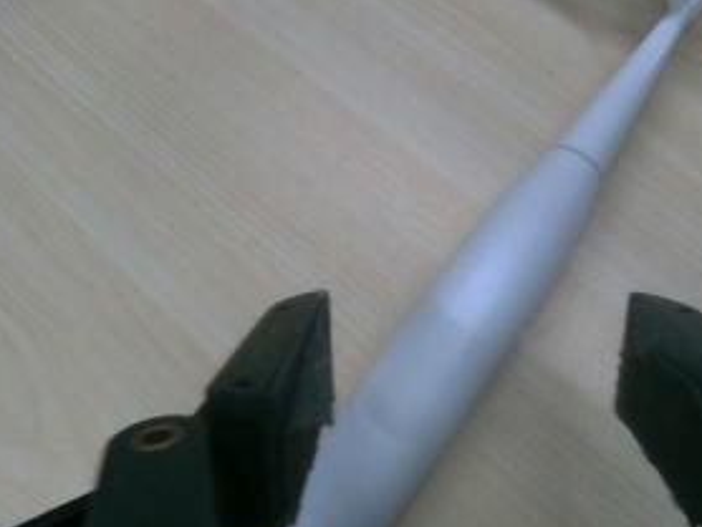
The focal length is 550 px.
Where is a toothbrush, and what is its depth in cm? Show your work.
Pixel: (402, 414)
Edge pixels: (446, 270), (523, 327)
Apparent size = √((523 - 446)² + (327 - 270)²) = 96 px
Physical size ≈ 2.5 cm
Depth = focal length · physical size / apparent size = 550 · 2.5 / 96 = 14.3 cm
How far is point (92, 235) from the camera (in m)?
0.17
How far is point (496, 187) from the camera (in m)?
0.16
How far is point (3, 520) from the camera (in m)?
0.14
